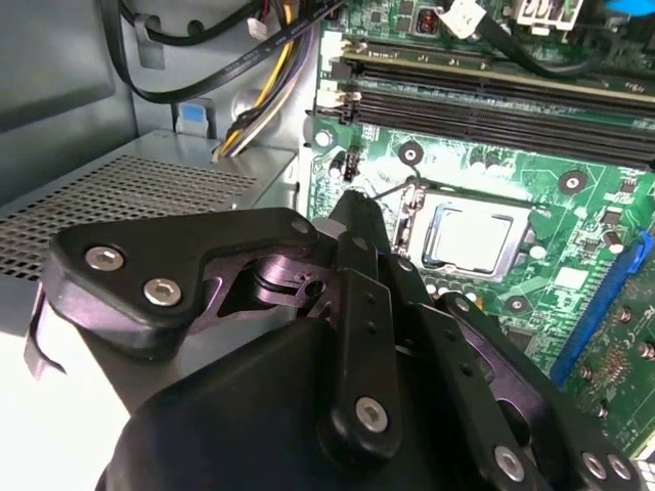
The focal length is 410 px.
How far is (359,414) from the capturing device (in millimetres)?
62

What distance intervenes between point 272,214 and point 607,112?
0.146 metres

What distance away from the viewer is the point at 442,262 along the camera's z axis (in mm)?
219

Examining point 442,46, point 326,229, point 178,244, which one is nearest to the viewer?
point 178,244

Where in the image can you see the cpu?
(473,235)

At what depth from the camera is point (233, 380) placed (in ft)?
0.217

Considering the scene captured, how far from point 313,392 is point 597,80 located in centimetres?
15.1

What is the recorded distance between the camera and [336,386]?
0.216 feet

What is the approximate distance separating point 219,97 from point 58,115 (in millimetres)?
75

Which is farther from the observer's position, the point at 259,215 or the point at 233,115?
the point at 233,115

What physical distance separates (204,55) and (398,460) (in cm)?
20.6

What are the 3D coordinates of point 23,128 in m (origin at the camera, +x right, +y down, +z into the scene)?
(-0.126, -0.048, 0.167)

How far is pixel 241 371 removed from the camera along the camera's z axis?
2.68 inches

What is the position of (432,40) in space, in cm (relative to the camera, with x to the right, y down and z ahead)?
(4.4, -8.4, 16.7)

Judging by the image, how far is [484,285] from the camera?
0.742ft

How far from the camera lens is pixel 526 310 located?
22.8 centimetres

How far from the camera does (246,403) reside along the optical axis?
6.3cm

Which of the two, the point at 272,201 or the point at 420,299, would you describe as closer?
the point at 420,299
